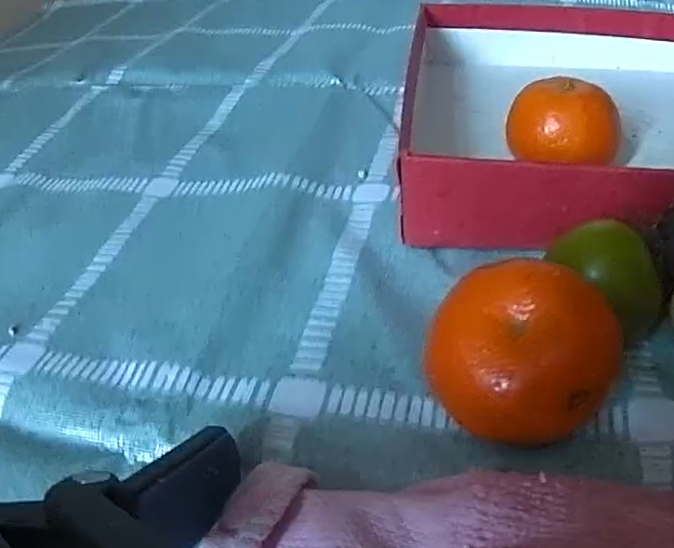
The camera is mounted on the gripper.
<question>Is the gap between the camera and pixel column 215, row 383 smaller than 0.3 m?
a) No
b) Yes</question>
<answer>b</answer>
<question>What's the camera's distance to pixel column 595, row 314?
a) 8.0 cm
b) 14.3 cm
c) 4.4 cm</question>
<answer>b</answer>
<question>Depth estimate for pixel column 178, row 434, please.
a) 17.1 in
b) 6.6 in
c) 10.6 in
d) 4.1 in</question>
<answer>b</answer>
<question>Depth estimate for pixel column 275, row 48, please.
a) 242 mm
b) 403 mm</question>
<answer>b</answer>
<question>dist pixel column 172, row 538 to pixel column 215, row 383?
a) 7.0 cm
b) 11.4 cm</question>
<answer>a</answer>
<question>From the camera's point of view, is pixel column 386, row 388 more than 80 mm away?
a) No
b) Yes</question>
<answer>b</answer>
